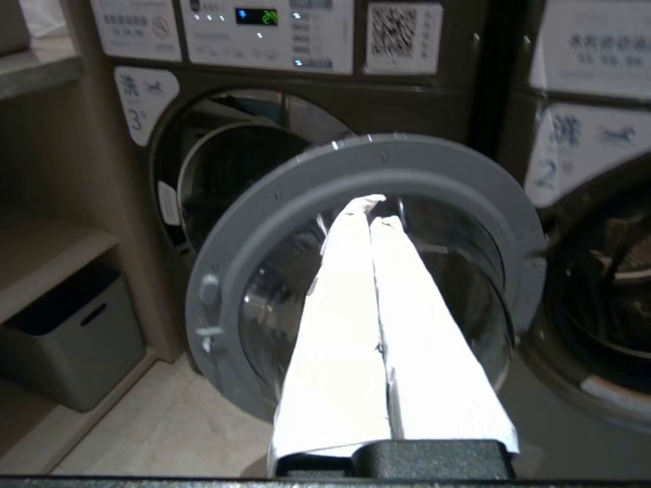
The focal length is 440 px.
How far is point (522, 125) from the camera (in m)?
0.607
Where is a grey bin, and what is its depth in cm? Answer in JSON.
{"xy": [66, 348], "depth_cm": 100.3}
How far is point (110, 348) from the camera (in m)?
1.136
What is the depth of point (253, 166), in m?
0.818
